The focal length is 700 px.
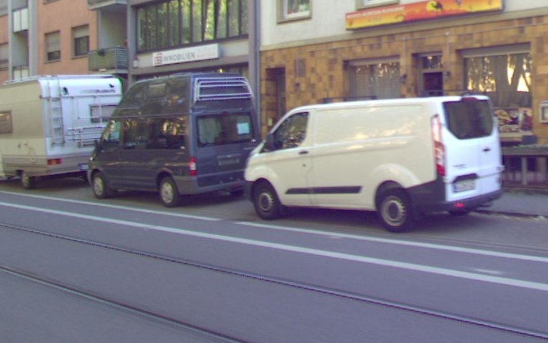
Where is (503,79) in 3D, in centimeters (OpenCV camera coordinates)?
(586, -226, 1714)

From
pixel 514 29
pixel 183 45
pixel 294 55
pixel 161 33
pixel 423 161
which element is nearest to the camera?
pixel 423 161

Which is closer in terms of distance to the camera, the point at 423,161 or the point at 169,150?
the point at 423,161

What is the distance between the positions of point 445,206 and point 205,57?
56.8 feet

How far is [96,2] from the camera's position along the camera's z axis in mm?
31060

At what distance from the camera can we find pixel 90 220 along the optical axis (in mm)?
12375

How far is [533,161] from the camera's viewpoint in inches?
534

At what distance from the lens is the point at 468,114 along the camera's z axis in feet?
36.5

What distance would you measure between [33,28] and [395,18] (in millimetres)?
23590

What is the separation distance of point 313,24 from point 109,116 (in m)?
7.94

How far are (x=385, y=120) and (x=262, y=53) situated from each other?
13.8m

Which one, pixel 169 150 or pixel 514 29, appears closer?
pixel 169 150

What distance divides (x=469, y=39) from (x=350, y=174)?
26.9 ft

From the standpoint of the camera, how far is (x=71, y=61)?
34033mm

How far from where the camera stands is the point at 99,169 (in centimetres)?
1761

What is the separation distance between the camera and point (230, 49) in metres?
25.2

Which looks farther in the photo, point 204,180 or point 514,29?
point 514,29

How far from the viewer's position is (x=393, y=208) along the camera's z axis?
10383 mm

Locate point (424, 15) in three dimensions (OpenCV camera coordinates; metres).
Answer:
(4.03, -4.06, 18.19)

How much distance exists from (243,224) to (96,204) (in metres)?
5.11

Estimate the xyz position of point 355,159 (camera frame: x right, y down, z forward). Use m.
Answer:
(1.29, -0.17, 10.84)

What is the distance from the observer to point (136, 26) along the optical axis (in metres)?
30.0

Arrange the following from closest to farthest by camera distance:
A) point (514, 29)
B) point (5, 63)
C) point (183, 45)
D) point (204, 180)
point (204, 180) < point (514, 29) < point (183, 45) < point (5, 63)
